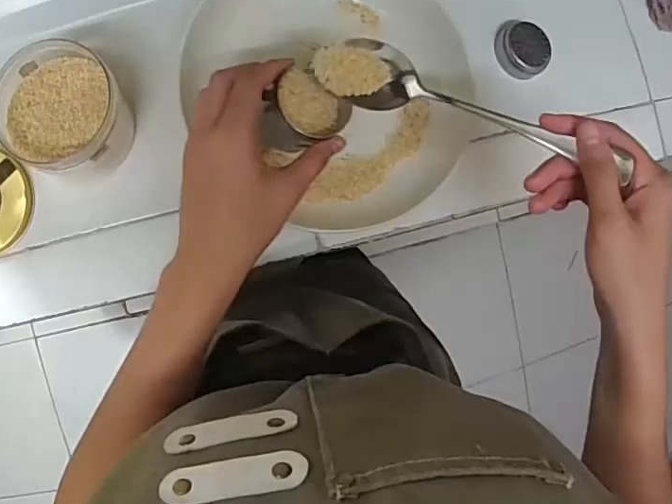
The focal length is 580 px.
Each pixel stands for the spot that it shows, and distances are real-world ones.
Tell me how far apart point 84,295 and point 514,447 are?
0.348m

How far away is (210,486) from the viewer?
0.742 feet

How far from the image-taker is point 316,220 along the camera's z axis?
1.517 ft

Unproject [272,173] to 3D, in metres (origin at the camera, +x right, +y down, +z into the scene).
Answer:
(-0.038, -0.048, 0.350)

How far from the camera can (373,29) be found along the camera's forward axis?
46.9 cm

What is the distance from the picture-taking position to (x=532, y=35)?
1.571 feet

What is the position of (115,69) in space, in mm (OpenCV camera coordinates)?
(-179, -152, 436)

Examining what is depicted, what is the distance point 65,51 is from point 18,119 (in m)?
0.061

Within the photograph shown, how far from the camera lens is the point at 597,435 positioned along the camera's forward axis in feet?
1.145

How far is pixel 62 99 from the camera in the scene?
1.201ft

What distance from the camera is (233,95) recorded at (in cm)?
33.4

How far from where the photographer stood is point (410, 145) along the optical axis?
472mm

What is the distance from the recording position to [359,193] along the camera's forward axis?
0.464 meters

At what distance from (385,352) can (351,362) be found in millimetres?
28

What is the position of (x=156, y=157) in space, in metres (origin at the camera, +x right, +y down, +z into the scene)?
(-0.141, -0.075, 0.440)
